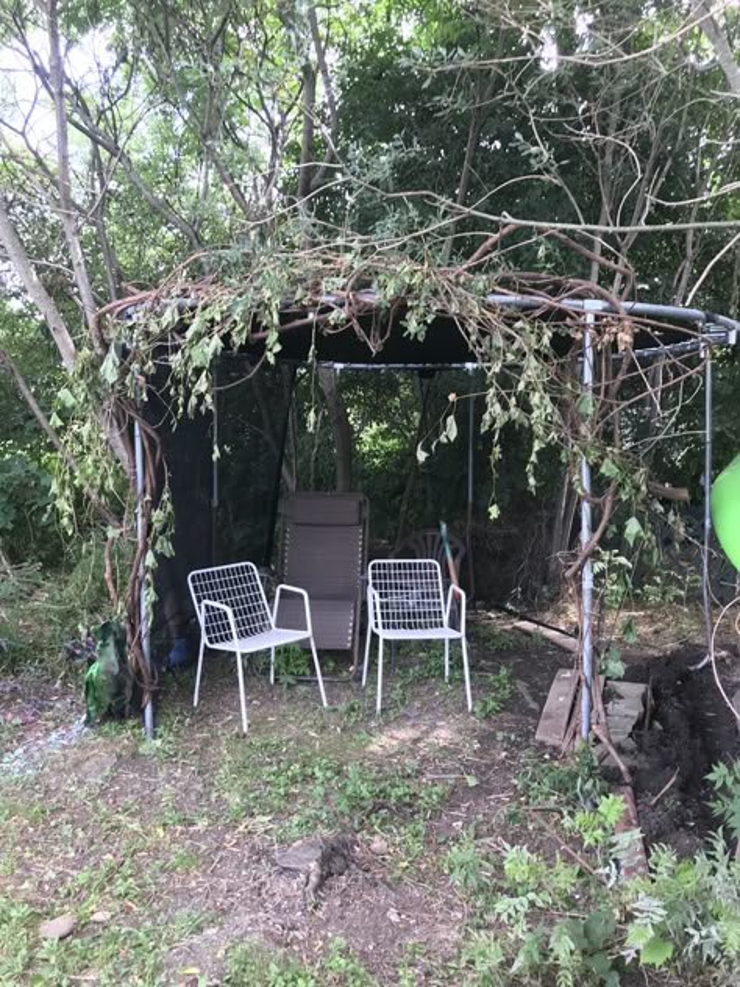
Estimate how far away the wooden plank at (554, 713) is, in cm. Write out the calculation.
Opposite edges: (569, 668), (548, 746)
Physical span: about 40.0 cm
Span in pixels = sqrt((569 - 548)^2 + (746 - 668)^2) = 81 px
Focal length: about 760 px
Depth = focal length * physical span / span in pixels = 760 * 40.0 / 81 = 375.3 cm
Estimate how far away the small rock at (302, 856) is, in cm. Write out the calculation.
Opposite edges: (277, 865), (324, 844)
Physical span: about 17.5 cm
Span in pixels = sqrt((324 - 277)^2 + (865 - 844)^2) = 51 px
Depth = focal length * physical span / span in pixels = 760 * 17.5 / 51 = 260.8 cm
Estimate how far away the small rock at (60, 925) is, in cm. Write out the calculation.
Opposite edges: (39, 935), (77, 919)
Physical span: about 12.6 cm
Span in pixels = sqrt((77 - 39)^2 + (935 - 919)^2) = 41 px
Depth = focal length * physical span / span in pixels = 760 * 12.6 / 41 = 233.6 cm
